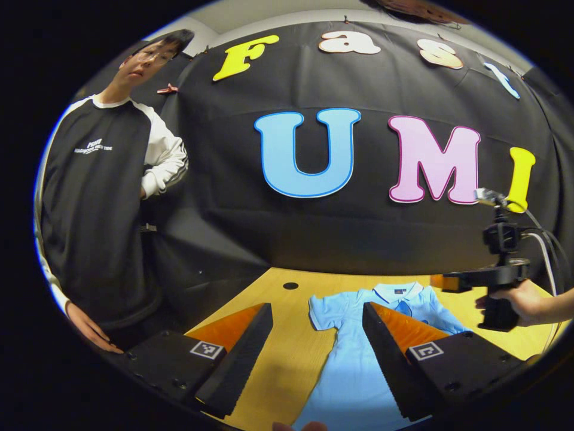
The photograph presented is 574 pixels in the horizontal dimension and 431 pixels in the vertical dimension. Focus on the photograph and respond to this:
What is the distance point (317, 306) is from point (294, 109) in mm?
676

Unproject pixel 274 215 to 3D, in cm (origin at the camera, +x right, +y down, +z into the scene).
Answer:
(-4.4, -0.1, 65.1)

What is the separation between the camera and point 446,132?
15.94 inches

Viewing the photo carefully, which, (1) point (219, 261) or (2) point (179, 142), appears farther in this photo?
(1) point (219, 261)

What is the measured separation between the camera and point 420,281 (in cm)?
53.0

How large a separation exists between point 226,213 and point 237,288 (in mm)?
350

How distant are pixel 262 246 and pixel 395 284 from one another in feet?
1.688

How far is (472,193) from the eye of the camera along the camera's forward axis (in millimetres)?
417

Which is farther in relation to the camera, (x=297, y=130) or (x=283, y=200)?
(x=283, y=200)

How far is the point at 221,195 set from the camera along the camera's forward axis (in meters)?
0.677

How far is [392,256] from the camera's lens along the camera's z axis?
1.893 feet

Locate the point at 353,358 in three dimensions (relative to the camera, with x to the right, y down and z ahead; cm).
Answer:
(10.9, 31.7, 26.0)

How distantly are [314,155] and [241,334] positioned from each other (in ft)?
1.795

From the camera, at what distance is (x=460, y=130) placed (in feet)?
1.243

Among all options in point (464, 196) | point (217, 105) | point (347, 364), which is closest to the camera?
point (347, 364)

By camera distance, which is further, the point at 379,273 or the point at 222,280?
the point at 222,280

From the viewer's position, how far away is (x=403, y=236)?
1.777ft

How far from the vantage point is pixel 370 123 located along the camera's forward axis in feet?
1.572

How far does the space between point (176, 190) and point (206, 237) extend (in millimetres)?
242

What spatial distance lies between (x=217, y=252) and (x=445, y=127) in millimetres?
972

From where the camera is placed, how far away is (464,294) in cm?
35.8

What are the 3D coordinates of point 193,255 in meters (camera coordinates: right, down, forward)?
(-0.376, 0.173, 0.684)

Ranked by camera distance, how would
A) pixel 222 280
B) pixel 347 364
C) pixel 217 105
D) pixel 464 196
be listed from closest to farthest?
pixel 347 364, pixel 464 196, pixel 217 105, pixel 222 280
